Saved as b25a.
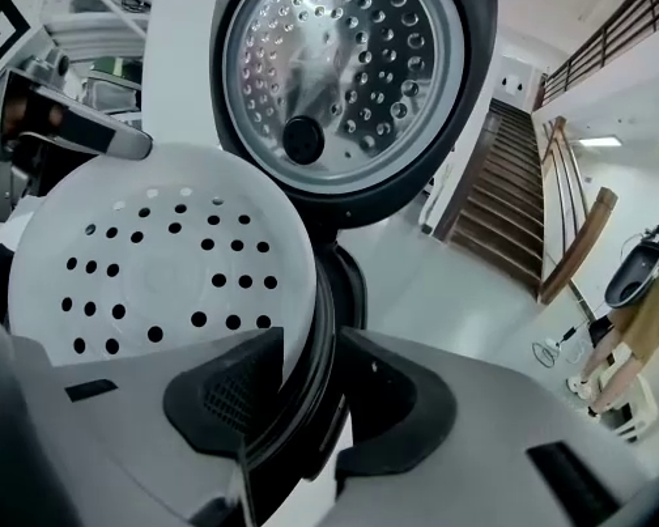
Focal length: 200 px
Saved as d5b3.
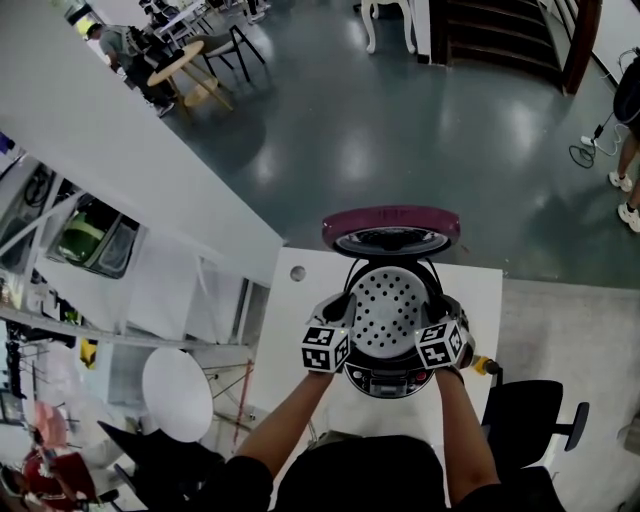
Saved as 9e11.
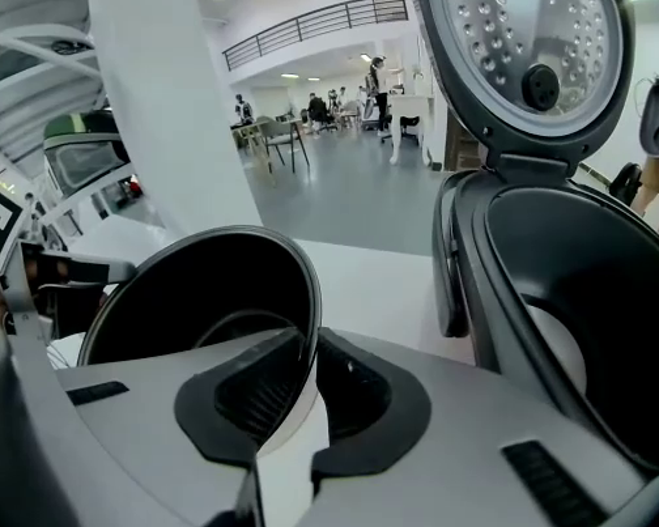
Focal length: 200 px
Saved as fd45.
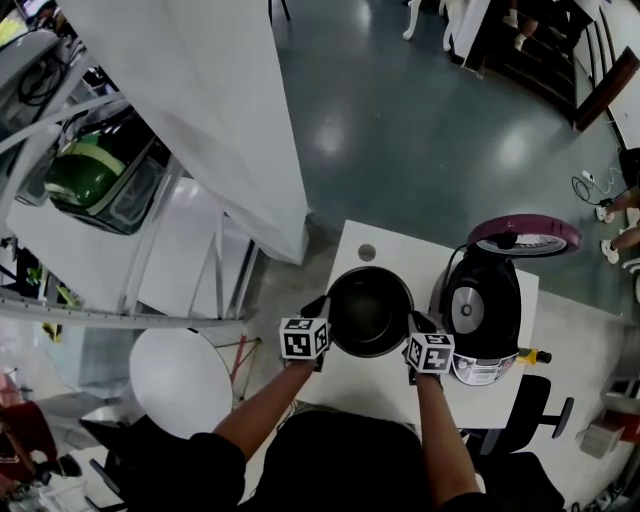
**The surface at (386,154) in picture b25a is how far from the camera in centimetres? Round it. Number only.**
13

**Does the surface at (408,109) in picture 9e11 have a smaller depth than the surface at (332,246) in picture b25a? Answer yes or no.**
No.

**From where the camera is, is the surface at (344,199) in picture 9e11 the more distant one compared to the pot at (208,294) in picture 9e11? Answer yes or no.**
Yes.

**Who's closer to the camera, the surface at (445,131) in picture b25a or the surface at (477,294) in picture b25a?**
surface at (445,131) in picture b25a

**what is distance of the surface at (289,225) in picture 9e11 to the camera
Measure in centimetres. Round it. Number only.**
159

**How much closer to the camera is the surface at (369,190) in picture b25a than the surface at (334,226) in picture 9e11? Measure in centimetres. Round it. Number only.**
135

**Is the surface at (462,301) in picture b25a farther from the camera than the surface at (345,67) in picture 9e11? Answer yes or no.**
No.

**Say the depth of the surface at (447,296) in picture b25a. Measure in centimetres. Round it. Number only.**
141

